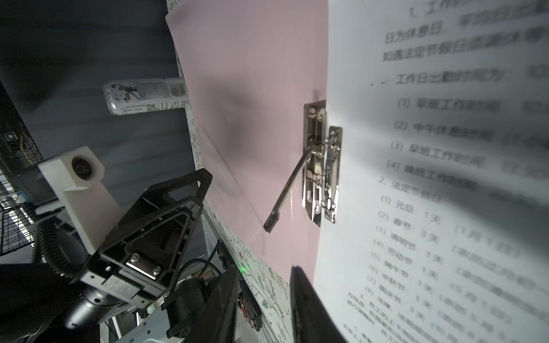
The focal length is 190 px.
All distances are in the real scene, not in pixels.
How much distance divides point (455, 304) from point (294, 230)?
0.122 metres

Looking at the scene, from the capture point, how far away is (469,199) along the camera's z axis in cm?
7.9

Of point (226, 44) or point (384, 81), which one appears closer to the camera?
point (384, 81)

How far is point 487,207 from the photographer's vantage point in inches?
2.96

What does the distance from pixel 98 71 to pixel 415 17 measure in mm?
553

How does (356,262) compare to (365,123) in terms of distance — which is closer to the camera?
(365,123)

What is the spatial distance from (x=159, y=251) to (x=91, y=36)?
0.462 m

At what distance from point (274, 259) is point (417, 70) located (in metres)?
0.238

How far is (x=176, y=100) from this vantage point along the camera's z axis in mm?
388

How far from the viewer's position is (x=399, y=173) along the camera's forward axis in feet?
0.324

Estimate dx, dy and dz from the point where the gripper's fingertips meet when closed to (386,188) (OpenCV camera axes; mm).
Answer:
(68, -39, 12)

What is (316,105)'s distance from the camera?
0.134m

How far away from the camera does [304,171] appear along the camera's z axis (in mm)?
161

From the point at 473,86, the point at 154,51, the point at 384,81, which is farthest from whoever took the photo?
the point at 154,51

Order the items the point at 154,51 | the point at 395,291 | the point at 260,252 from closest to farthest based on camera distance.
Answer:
the point at 395,291 → the point at 260,252 → the point at 154,51

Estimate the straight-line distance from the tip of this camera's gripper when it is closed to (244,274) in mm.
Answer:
364

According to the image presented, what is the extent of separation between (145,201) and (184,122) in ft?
1.246

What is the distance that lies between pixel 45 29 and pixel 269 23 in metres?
0.475

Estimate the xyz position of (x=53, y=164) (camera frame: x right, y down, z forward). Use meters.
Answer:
(-0.168, -0.002, 0.153)

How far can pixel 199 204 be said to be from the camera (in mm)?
165

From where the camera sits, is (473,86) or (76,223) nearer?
(473,86)

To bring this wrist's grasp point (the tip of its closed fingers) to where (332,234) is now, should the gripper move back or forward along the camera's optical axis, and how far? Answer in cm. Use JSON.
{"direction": "forward", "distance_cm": 5.5}

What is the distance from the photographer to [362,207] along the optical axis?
122 millimetres

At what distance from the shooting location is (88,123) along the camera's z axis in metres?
0.439

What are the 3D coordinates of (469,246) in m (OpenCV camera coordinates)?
(0.088, 0.032, 0.083)

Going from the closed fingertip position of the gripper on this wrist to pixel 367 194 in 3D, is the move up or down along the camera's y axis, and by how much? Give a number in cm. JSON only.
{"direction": "up", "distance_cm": 3.5}

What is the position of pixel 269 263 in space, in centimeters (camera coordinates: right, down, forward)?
(0.7, 12.8, 27.3)
